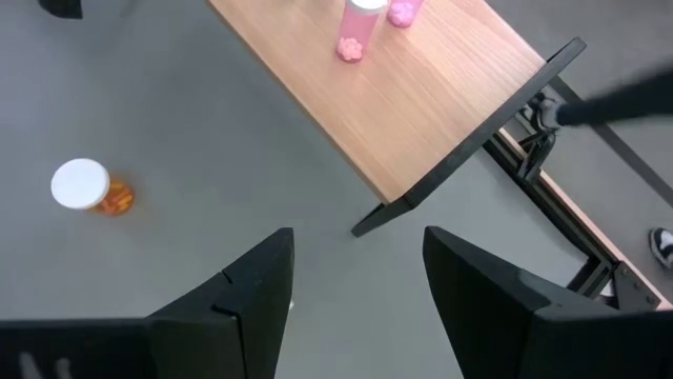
Tell me whether the white cap at (80,180) sits left of the fingers. Return JSON. -> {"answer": true}
Tell the distance of the fingers tips to the pink medicine bottle at (361,26). In cm, please. Return JSON. -> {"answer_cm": 19.0}
The white cap at (80,180) — how far ahead of the fingertips along the approach axis, in cm? Return JSON. -> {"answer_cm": 19.2}
